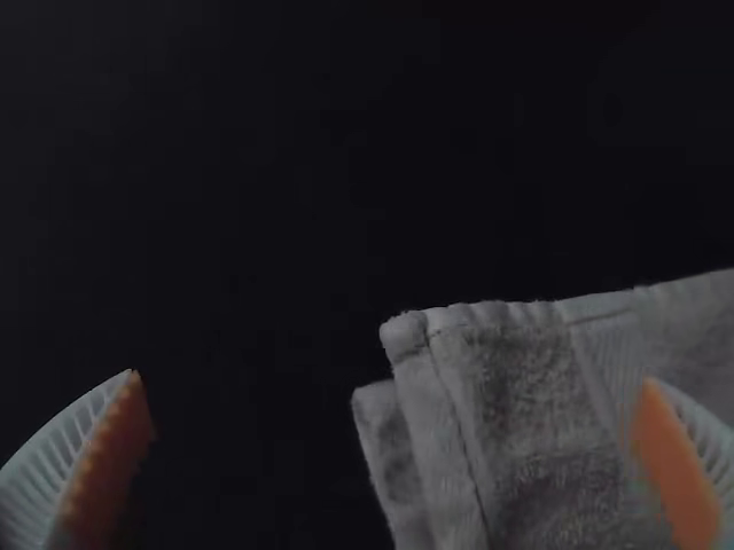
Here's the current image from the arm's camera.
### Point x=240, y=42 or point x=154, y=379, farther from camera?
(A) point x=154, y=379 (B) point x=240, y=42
B

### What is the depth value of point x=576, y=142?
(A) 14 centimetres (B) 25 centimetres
B

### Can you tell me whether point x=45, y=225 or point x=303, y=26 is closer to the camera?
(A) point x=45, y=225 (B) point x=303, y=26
A

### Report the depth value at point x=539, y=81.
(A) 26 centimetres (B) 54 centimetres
A

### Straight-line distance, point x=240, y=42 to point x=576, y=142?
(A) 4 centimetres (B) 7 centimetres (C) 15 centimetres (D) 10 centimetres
C

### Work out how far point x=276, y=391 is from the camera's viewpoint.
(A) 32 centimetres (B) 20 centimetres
B

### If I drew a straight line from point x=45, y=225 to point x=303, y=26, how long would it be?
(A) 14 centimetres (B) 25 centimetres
A

